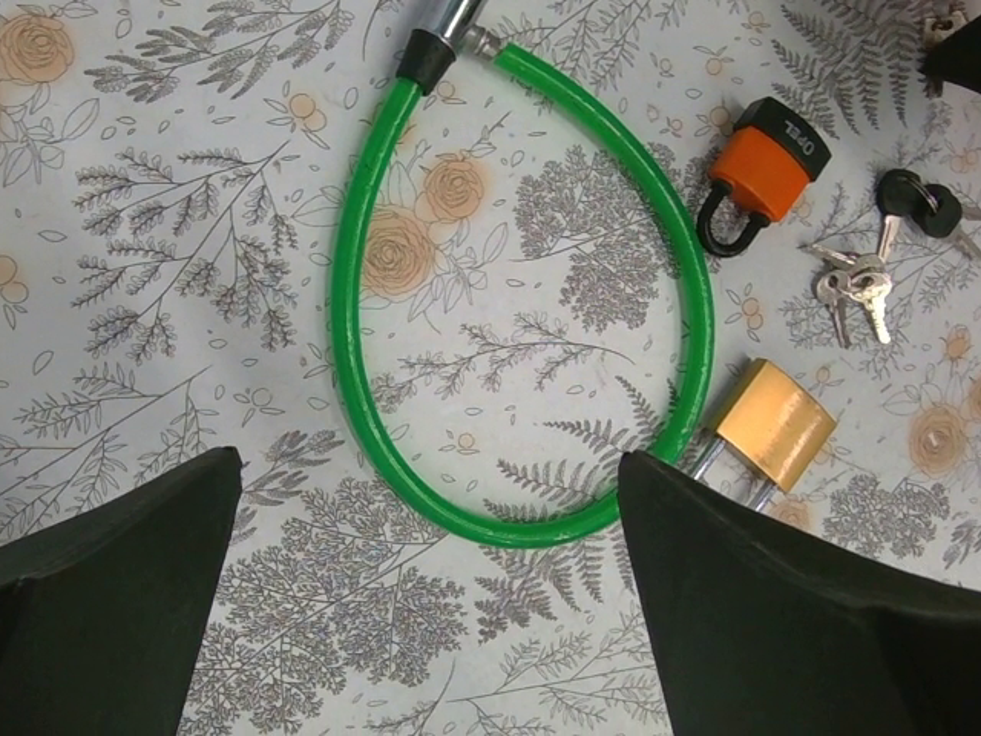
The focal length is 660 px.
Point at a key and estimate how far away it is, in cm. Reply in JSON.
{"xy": [834, 282], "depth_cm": 34.2}
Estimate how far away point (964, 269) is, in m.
0.364
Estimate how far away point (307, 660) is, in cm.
29.9
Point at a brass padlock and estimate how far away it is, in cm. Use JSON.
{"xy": [776, 425], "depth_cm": 32.5}
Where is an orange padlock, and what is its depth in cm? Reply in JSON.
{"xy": [776, 157], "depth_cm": 30.7}
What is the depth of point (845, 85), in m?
0.338
